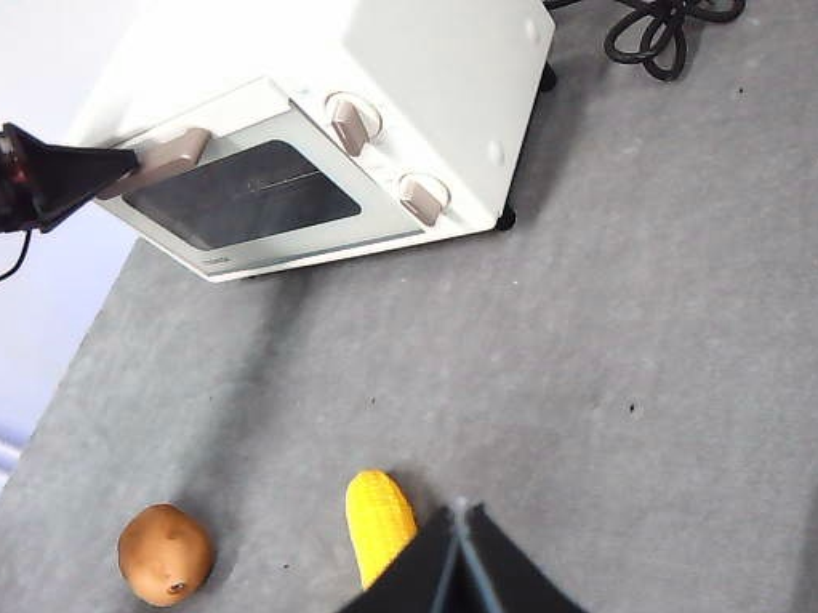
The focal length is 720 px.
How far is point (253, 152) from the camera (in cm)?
51.5
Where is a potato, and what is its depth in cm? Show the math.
Position in the image: (165, 554)
Opposite edges: (129, 521), (197, 589)
Span in the image = sqrt((197 - 129)**2 + (589 - 521)**2) = 96 px
Physical span ~ 7.8 cm
Depth = focal length * physical span / span in the image = 720 * 7.8 / 96 = 58.5 cm
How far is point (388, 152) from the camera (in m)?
0.473
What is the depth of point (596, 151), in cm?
54.5
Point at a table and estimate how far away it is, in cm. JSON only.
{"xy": [661, 320], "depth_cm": 44.2}
